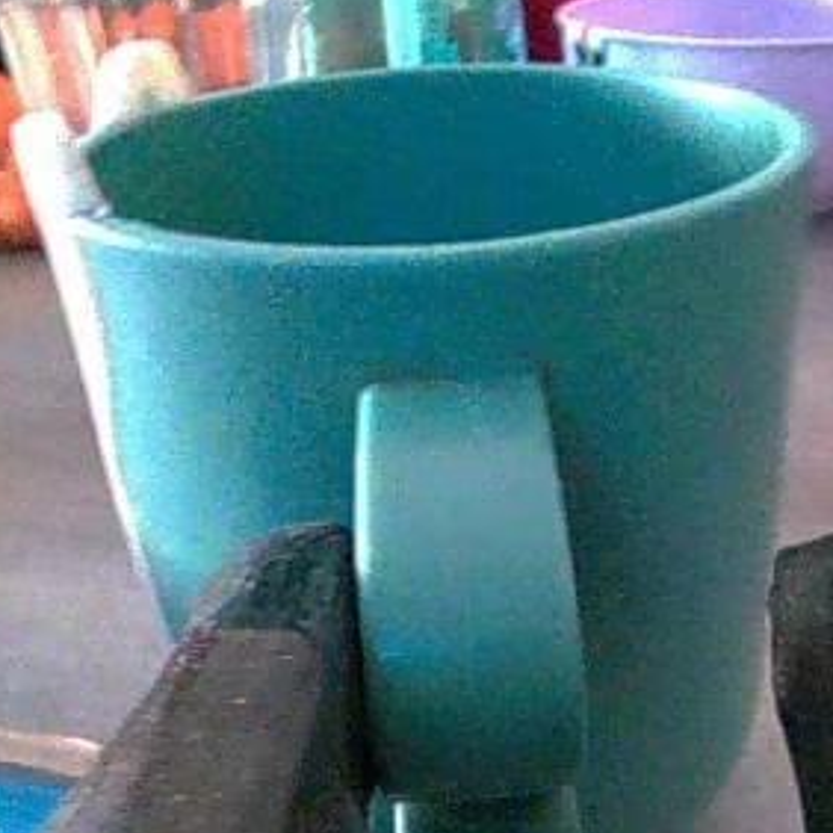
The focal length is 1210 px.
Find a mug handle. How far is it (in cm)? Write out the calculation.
Position in the image: (465, 680)
Opposite edges: (374, 716), (585, 693)
Apparent size = √((585 − 374)² + (716 − 693)²) = 212 px
True size ≈ 1.6 cm
Depth = focal length × true size / apparent size = 1210 × 1.6 / 212 = 9.1 cm
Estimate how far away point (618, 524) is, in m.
0.107
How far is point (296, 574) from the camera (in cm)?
8.9
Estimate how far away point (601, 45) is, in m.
0.377
